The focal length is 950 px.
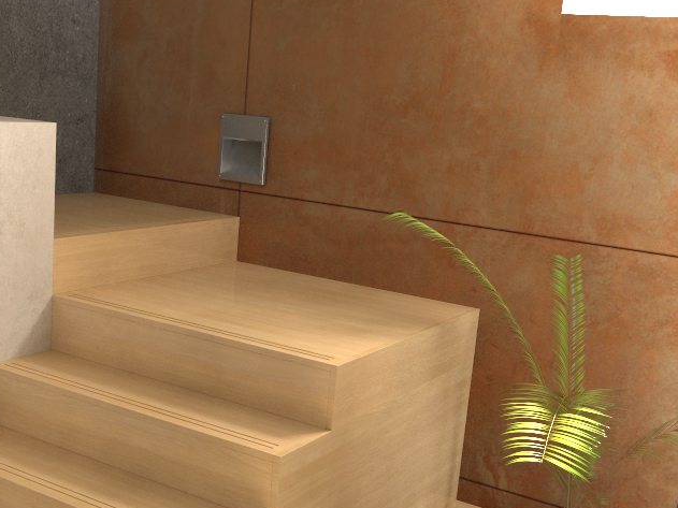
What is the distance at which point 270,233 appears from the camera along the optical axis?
3.76 meters

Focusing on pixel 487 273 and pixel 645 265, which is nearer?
pixel 645 265

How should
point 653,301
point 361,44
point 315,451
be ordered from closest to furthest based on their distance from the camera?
1. point 315,451
2. point 653,301
3. point 361,44

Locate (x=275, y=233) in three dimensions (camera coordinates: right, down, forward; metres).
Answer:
(-0.25, -0.08, 3.75)

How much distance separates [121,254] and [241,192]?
0.71m

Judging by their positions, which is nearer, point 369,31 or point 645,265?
point 645,265

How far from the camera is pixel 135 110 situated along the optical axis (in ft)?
13.2

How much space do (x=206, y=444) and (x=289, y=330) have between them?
0.52 m

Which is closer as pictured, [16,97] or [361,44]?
[361,44]

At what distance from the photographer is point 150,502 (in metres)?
2.39

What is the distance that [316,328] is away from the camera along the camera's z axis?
113 inches

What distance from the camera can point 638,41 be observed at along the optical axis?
3.01 m

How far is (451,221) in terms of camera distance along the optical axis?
3371 millimetres

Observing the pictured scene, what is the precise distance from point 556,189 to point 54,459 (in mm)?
1792

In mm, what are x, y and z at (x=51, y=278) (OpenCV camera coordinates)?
(-910, 78, 2976)

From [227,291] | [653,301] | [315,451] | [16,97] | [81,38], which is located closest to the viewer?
[315,451]

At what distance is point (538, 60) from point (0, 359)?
1952mm

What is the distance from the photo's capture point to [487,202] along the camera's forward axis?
10.8 feet

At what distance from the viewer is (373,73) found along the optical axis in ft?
11.4

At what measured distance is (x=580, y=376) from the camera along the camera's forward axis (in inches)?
117

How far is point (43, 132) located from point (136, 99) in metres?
1.20

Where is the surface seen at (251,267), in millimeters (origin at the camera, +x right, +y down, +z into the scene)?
(-343, 55, 3734)

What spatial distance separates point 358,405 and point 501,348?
2.84 ft
